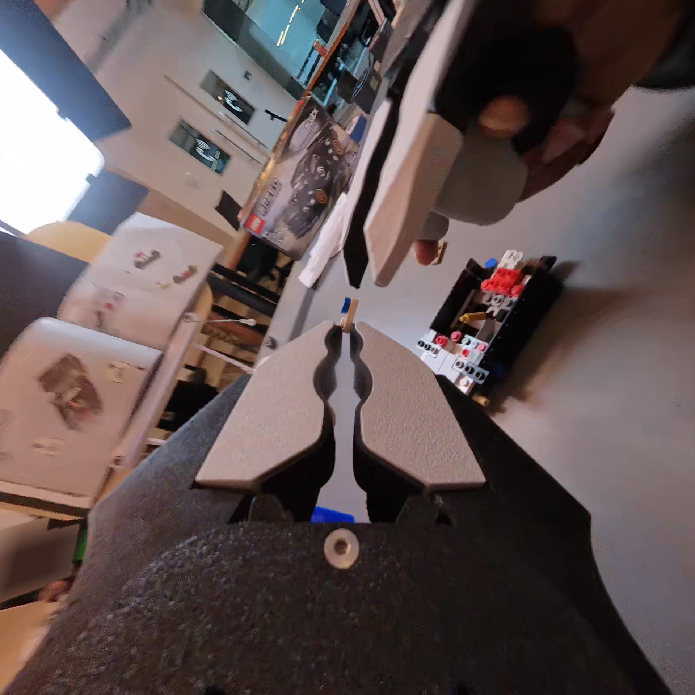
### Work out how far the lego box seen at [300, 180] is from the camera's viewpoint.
22.9 inches

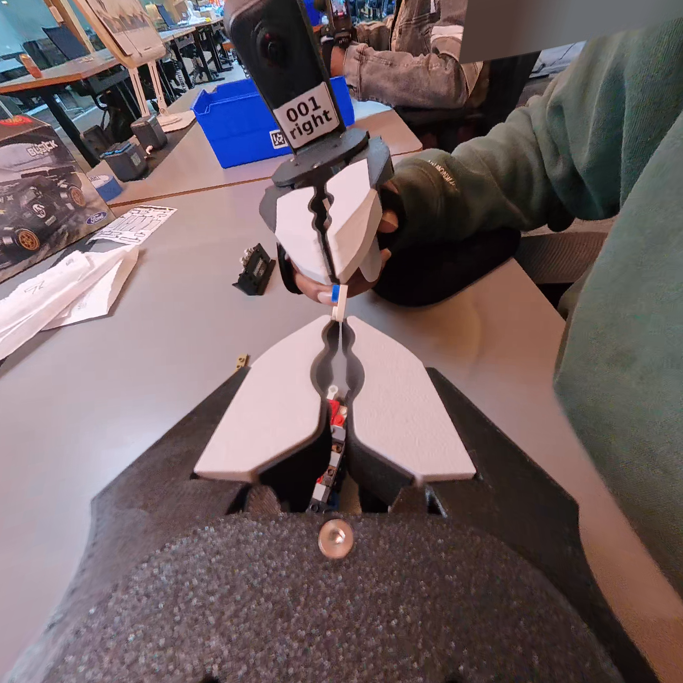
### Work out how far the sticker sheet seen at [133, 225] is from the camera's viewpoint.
18.4 inches

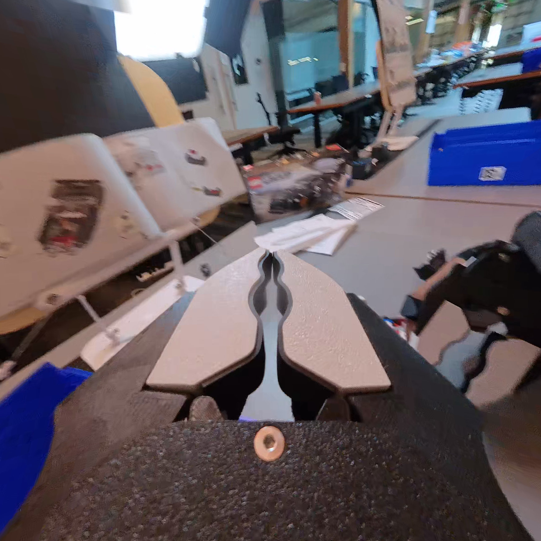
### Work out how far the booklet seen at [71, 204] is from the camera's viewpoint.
10.5 inches

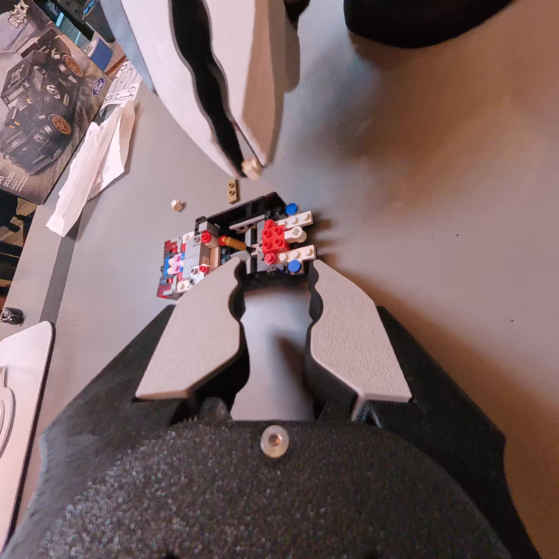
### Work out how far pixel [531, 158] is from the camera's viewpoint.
4.5 inches

